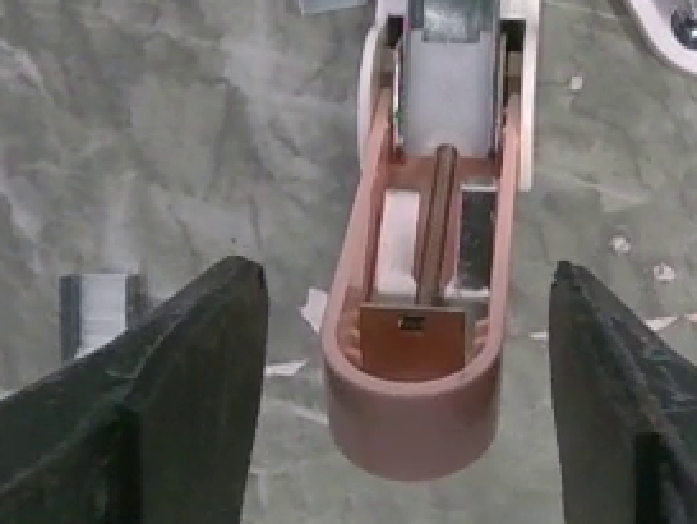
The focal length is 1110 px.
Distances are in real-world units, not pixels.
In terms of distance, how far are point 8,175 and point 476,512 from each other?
10.4cm

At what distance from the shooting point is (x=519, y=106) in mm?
171

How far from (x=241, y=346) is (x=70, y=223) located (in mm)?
90

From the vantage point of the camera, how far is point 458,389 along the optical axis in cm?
12.9

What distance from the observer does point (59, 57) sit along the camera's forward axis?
0.202 m

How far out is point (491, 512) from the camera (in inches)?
7.83

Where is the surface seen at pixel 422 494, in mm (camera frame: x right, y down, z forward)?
(14, 41, 201)

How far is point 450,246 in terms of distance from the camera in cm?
15.3

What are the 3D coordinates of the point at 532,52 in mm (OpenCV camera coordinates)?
(30, -34, 176)

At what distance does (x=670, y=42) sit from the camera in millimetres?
176

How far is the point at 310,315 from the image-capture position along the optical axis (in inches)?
7.88

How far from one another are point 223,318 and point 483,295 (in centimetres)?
3.8

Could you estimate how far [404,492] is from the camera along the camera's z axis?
0.201 meters

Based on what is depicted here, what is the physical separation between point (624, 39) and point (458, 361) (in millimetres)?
79

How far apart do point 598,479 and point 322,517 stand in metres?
0.118

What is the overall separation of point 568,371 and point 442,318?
28 mm

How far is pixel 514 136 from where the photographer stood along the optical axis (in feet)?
0.545

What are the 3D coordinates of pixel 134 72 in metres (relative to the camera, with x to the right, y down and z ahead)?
(-0.038, -0.034, 0.200)
